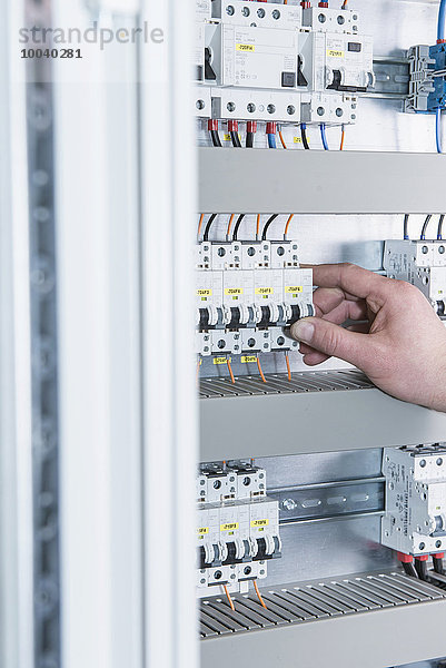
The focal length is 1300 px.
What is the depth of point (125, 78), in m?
0.515
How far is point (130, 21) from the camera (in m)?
0.511
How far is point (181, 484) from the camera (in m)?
0.524
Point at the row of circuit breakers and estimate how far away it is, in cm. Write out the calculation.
Pixel: (249, 296)
Edge pixels: (196, 347), (297, 251)
Size in the image = sqrt((297 - 196)**2 + (347 - 251)**2) = 139 px
True size ~ 10.5 cm
Depth = focal length * true size / size in the image = 1300 * 10.5 / 139 = 98.2 cm
